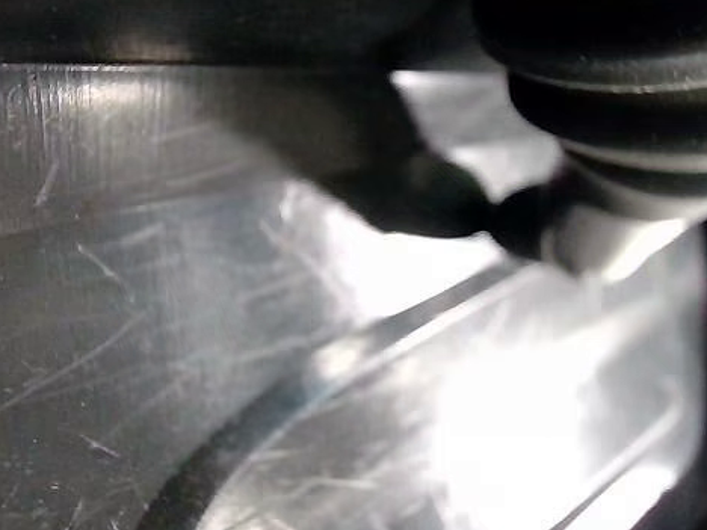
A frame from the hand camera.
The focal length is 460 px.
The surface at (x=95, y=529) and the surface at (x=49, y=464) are 0.013m apart.
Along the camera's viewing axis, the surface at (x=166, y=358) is 0.079m out.
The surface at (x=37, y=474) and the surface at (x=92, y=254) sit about 0.035m from each other.
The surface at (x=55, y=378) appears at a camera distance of 0.071m.
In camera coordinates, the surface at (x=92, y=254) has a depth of 0.071m.
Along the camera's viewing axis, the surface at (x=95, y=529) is 0.073m out.
